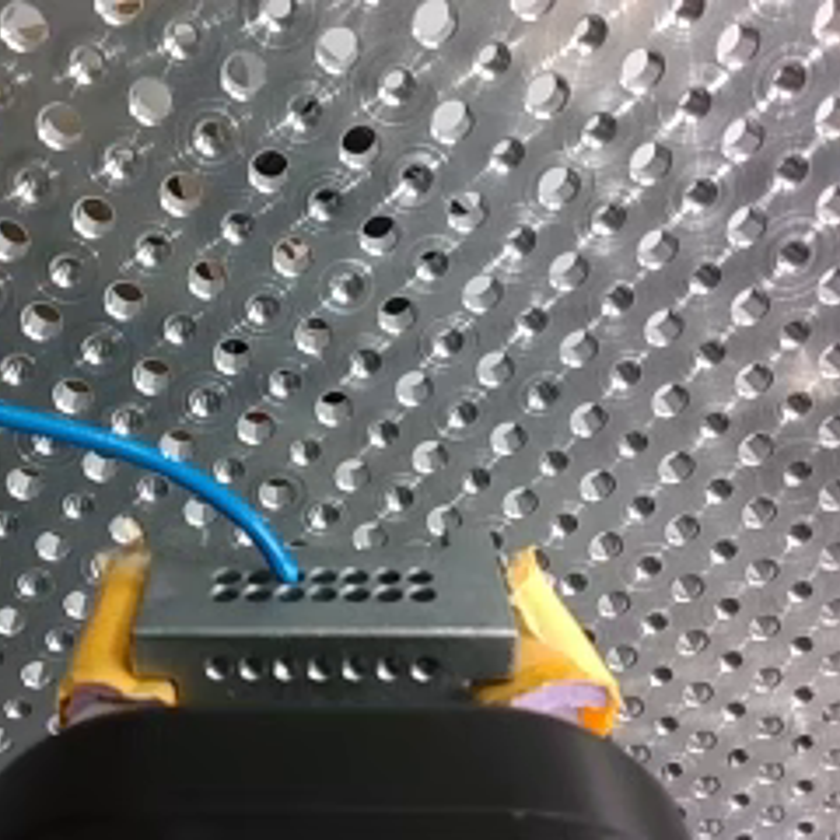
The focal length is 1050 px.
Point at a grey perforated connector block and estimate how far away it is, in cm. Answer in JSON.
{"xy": [386, 631], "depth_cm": 11.1}
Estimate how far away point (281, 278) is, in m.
0.24
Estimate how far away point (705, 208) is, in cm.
23.6
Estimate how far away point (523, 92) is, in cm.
22.2
